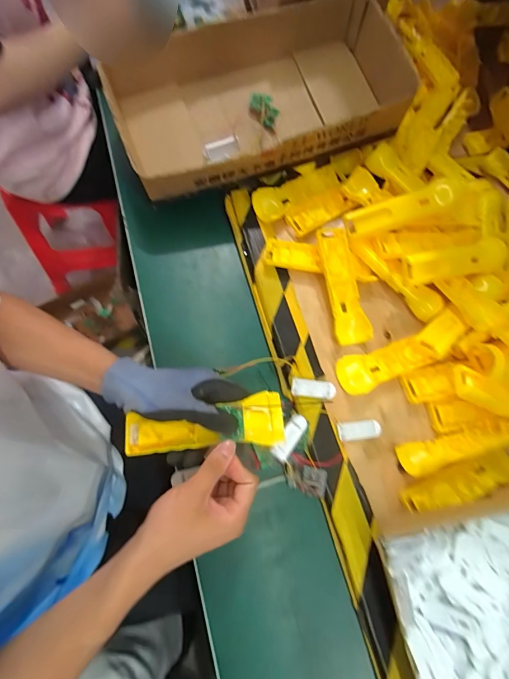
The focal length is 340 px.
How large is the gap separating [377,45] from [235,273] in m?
0.431

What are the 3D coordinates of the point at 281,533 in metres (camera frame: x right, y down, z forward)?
(0.032, 0.226, 0.392)

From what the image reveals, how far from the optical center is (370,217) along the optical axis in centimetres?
46.4

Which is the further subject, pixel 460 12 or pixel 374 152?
pixel 460 12

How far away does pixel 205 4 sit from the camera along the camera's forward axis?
694mm

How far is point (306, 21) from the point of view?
1.721ft

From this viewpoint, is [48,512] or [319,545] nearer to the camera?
[48,512]

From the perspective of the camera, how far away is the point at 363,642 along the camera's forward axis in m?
0.360

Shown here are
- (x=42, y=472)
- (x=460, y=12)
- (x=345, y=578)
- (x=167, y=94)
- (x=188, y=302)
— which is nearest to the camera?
(x=42, y=472)

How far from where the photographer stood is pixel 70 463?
1.182 ft

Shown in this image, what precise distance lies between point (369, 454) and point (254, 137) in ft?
1.650

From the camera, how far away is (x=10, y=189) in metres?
0.757

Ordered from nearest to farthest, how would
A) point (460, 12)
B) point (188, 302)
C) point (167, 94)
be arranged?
point (188, 302)
point (167, 94)
point (460, 12)

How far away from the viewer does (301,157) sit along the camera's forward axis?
0.510 meters

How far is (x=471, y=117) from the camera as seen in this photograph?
0.652 meters

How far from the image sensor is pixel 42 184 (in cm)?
76.6

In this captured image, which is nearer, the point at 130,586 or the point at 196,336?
the point at 130,586

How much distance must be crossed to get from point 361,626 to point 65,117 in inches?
39.64

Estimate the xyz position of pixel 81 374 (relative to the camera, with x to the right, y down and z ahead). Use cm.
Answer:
(-18.2, 3.7, 35.5)

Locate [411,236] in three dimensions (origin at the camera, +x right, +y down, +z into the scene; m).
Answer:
(0.229, -0.150, 0.492)

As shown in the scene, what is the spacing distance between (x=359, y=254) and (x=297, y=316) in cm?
12.8

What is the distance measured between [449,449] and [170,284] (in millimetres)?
425

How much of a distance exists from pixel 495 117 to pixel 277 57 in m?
0.419
